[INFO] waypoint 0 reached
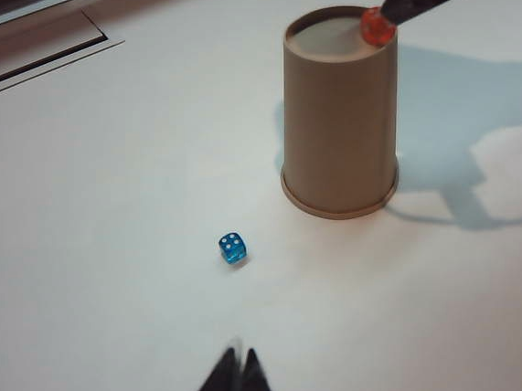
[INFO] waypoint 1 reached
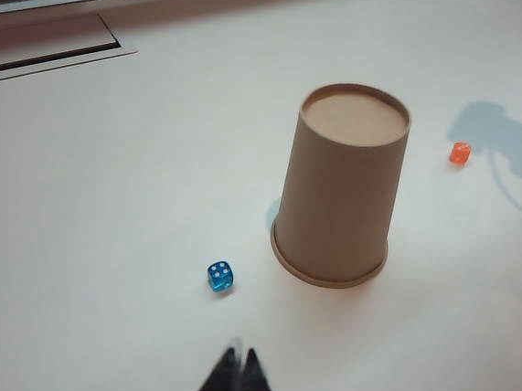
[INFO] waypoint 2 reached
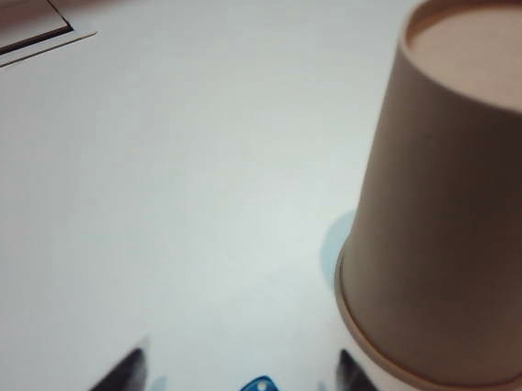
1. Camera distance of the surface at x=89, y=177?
20.4 cm
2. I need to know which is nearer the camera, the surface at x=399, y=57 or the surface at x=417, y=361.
the surface at x=399, y=57
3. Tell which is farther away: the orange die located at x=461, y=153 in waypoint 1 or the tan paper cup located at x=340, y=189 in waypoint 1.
the orange die
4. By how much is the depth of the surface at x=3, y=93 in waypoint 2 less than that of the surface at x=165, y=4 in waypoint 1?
24.7 cm
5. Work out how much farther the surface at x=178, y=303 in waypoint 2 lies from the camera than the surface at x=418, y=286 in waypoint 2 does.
5.0 cm
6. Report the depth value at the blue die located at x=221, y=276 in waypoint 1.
22.4 cm
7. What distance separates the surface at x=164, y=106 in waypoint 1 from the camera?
35.9 cm
